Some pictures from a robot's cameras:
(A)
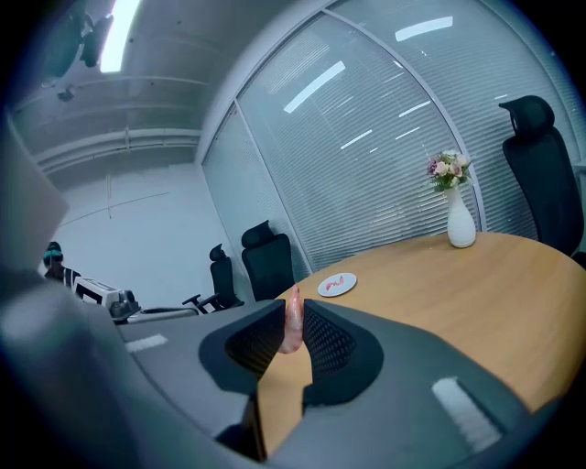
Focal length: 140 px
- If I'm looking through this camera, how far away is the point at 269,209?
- 110.9 cm.
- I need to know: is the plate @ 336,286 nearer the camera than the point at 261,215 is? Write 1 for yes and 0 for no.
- 1
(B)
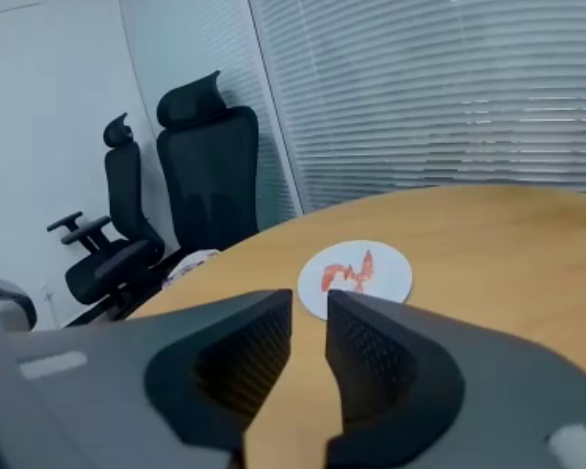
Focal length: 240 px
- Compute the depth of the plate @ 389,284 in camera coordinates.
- 29.1 cm.
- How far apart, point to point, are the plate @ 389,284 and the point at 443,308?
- 7.0 cm.
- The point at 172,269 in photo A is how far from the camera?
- 131.8 cm.
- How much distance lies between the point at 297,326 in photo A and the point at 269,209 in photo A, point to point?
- 106.1 cm.
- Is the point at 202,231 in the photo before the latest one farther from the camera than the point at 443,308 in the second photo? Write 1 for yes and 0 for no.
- 1
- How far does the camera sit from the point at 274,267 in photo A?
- 103.8 cm.
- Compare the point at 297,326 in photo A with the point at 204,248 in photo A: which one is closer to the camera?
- The point at 297,326 in photo A.
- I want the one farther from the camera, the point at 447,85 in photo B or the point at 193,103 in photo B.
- The point at 193,103 in photo B.
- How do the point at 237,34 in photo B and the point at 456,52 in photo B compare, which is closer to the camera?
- The point at 456,52 in photo B.
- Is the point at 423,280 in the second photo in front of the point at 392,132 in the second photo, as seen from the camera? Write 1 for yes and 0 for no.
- 1
